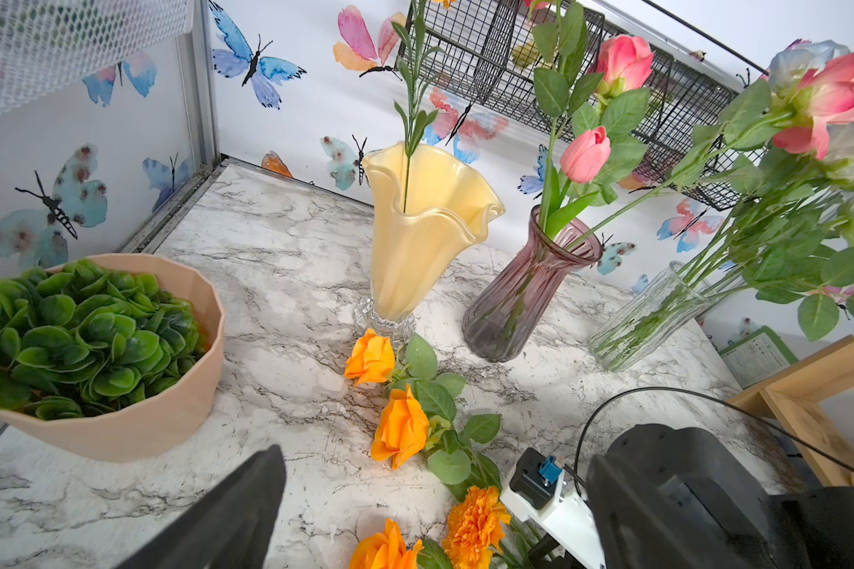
tell me up or down in the wrist image to point at the orange marigold located at x=477, y=517
1. up
2. down
2
The potted succulent located at x=94, y=340 sits on which side of the fingers, left or right?
1. left
2. right
1
How big is the sideways gap from the hand to the orange marigold located at x=477, y=517, and which way?
1. left 4 cm
2. right 4 cm
2
Should you shift left or right to be lined up with the purple vase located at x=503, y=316?
1. right
2. left
1
What distance along the pointing axis separates the jaws from the purple vase?
1. 76 cm
2. 49 cm
3. 32 cm
3
